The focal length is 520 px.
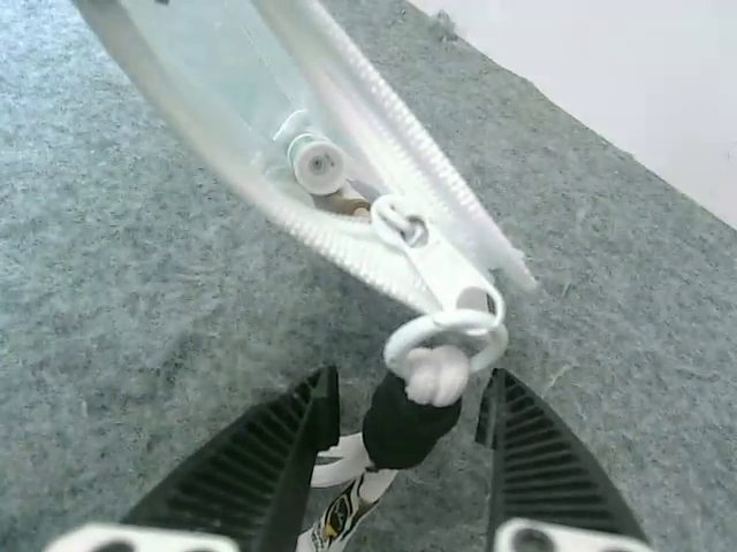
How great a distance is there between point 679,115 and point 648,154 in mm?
40

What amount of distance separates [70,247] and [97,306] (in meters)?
0.042

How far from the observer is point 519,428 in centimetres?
10.4

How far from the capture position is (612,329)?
343 millimetres

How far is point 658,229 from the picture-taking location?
40.6cm

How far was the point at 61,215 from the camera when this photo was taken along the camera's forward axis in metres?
0.273

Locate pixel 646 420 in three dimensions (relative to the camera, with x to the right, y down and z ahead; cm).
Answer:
(15.9, 8.6, 31.0)

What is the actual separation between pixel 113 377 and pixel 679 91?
44.5 centimetres

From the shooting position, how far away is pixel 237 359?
236 millimetres

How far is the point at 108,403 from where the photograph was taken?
0.691 feet

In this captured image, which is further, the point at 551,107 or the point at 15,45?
the point at 551,107

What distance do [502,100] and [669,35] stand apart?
13.2 cm

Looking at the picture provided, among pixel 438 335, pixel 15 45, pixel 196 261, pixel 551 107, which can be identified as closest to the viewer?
pixel 438 335

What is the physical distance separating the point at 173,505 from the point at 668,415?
1.034ft

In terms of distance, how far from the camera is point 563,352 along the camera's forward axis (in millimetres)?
324

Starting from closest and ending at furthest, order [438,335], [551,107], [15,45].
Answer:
[438,335] → [15,45] → [551,107]

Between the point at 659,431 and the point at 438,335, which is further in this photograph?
the point at 659,431

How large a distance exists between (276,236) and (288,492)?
20.8cm

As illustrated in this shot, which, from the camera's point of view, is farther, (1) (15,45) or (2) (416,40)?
(2) (416,40)

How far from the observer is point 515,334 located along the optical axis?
1.068 feet

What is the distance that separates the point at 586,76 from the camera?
0.454m

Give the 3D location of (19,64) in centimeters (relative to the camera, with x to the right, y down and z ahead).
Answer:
(-23.9, -14.1, 34.3)

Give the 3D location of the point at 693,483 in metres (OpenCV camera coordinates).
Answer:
(0.178, 0.117, 0.293)
